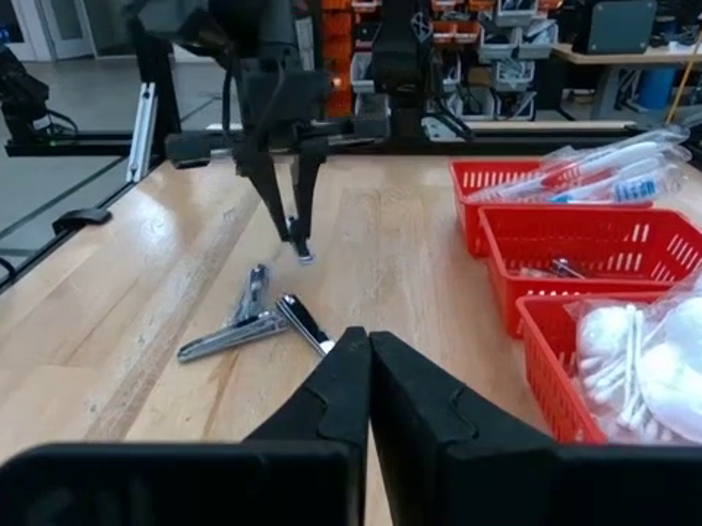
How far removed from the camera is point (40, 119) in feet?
2.315

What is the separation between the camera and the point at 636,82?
3417 mm

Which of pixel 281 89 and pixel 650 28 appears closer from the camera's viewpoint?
pixel 281 89

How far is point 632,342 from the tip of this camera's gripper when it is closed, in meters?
0.193

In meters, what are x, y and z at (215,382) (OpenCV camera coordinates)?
(-0.088, 0.077, 0.301)

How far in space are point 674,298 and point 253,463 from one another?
0.905 ft

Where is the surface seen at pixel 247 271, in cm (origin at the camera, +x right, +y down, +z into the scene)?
(-9.4, 0.7, 42.2)

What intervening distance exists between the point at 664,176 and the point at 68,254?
1.752ft

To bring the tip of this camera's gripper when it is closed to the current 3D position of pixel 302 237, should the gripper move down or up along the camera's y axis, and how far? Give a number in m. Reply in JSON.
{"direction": "up", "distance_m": 0.040}

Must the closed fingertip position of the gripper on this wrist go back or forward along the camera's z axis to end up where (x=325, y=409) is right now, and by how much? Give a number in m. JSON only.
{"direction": "back", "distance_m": 0.044}

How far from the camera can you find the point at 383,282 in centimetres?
40.3

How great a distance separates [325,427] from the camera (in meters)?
0.061

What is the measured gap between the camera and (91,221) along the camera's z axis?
1.650 feet

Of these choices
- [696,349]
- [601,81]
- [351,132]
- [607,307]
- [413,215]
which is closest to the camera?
[696,349]

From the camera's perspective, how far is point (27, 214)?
2.339 metres

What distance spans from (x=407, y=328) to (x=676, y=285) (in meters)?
0.162

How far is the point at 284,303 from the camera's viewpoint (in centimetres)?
36.0

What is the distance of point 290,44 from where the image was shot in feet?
1.102

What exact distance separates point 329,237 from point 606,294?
26.0 centimetres

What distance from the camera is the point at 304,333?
0.337m

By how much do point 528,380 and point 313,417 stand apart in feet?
0.841

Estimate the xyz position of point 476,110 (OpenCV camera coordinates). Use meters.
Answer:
(0.574, -0.707, 2.223)

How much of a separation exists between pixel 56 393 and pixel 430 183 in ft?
1.497

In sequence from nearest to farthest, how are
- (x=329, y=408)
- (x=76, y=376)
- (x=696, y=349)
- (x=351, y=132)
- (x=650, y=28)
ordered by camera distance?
(x=329, y=408) → (x=696, y=349) → (x=76, y=376) → (x=351, y=132) → (x=650, y=28)

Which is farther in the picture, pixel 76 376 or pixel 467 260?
pixel 467 260

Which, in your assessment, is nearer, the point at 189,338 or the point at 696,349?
the point at 696,349

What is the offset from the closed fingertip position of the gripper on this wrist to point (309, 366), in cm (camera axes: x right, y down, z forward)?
(-3.2, 5.0, 20.3)
